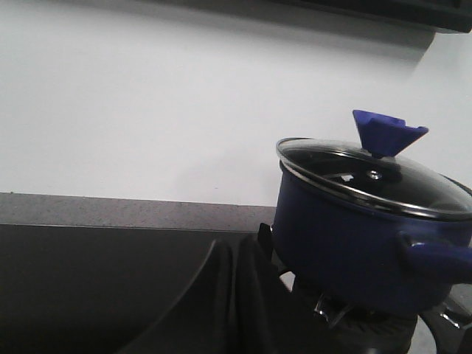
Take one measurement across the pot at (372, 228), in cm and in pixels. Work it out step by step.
True span: about 15.8 cm
Edge pixels: (372, 113), (372, 310)
Apparent span = 310 - 113 = 197 px
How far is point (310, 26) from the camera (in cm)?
51.9
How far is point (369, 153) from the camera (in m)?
0.318
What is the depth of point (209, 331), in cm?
6.6
